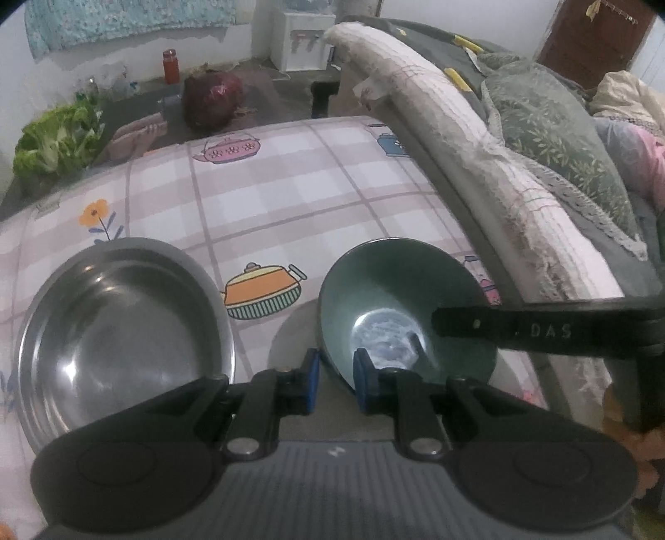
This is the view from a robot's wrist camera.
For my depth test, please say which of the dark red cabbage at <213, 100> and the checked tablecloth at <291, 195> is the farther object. the dark red cabbage
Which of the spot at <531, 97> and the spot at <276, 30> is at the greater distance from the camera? the spot at <276, 30>
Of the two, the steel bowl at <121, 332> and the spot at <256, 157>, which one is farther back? the spot at <256, 157>
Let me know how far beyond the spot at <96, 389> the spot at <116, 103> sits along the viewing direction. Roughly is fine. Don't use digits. twenty-seven centimetres
